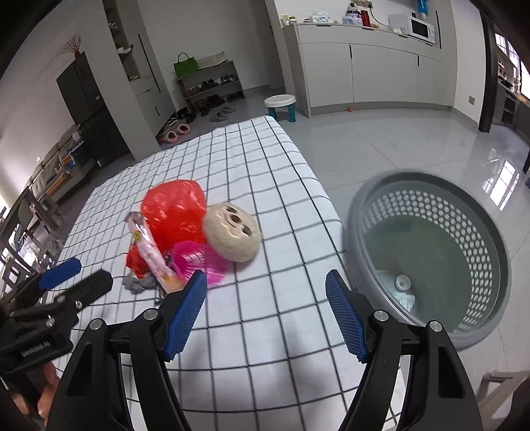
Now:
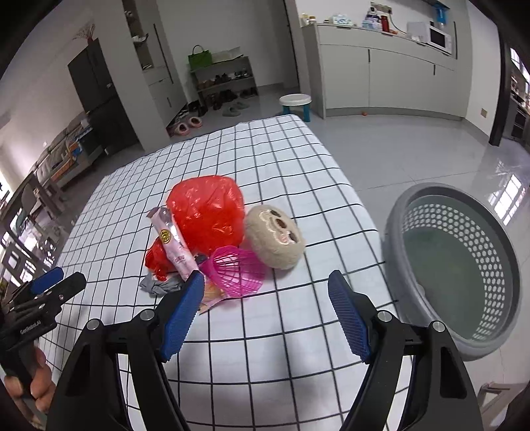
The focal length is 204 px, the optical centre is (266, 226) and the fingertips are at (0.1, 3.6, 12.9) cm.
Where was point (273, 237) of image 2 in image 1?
[226, 231]
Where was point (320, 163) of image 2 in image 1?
[287, 161]
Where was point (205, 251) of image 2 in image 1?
[173, 249]
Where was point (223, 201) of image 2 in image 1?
[186, 202]
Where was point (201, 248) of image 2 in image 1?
[169, 246]
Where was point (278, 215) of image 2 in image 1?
[234, 211]
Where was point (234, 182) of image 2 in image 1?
[199, 184]
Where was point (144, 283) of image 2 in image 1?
[126, 282]
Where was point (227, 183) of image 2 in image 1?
[190, 186]
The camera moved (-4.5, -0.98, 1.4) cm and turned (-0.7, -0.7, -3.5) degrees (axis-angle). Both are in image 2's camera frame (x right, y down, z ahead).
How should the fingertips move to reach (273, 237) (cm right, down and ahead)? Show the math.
Same point in image 1: (226, 231)
Lens distortion: small
Without the rotation = (226, 231) rotated by (0.7, 0.7, 3.5) degrees = (228, 226)
Shift in x = 228 - 273 = -45 px
Pixels from centre = 228 - 266 = -38 px
Depth = (focal length * move right - pixels from centre * move ahead) / shift = (204 * (-4.5) - (-38) * 1.4) / (-45) = (-918 - (-53.2)) / (-45) = -864.8 / (-45) = 19.2 cm
Right of the camera = (x - centre x) * depth / focal length = (273 - 266) * 19.2 / 204 = 0.7 cm
Down from the camera = (y - centre y) * depth / focal length = (237 - 226) * 19.2 / 204 = 1.0 cm
Offset = (right, down, depth) - fingertips = (0.7, 1.0, 19.2) - (0.1, 3.6, 12.9) = (0.6, -2.6, 6.3) cm
Between the fingers? no
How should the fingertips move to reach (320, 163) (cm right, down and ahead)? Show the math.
Same point in image 1: (287, 161)
Lens distortion: too large to triangulate
Estimated depth ~ 33.5 cm
Right of the camera ~ 9.6 cm
Down from the camera ~ -10.9 cm
Offset = (right, down, depth) - fingertips = (9.6, -10.9, 33.5) - (0.1, 3.6, 12.9) = (9.5, -14.5, 20.6) cm
Between the fingers? no
